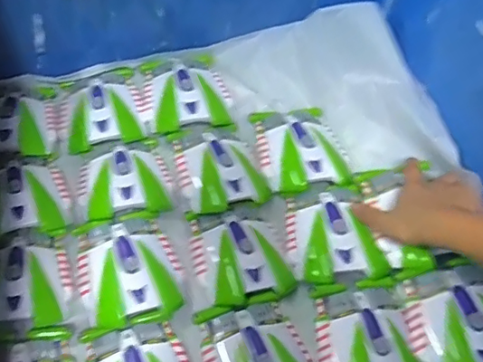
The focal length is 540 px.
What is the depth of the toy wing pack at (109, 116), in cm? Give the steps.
Edge pixels: (61, 125), (137, 108)
Real span: about 9.7 cm
Apparent span = sqrt((137 - 61)^2 + (125 - 108)^2) = 78 px
Distance from the camera = focal length * real span / apparent span = 540 * 9.7 / 78 = 67.2 cm
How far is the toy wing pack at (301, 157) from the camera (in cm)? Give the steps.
Edge pixels: (250, 116), (354, 184)
Real span: about 14.6 cm
Apparent span = sqrt((354 - 250)^2 + (184 - 116)^2) = 124 px
Distance from the camera = focal length * real span / apparent span = 540 * 14.6 / 124 = 63.6 cm
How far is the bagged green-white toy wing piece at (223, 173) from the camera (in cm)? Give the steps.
Edge pixels: (181, 193), (263, 175)
Real span: about 9.5 cm
Apparent span = sqrt((263 - 181)^2 + (193 - 175)^2) = 84 px
Distance from the camera = focal length * real span / apparent span = 540 * 9.5 / 84 = 61.1 cm
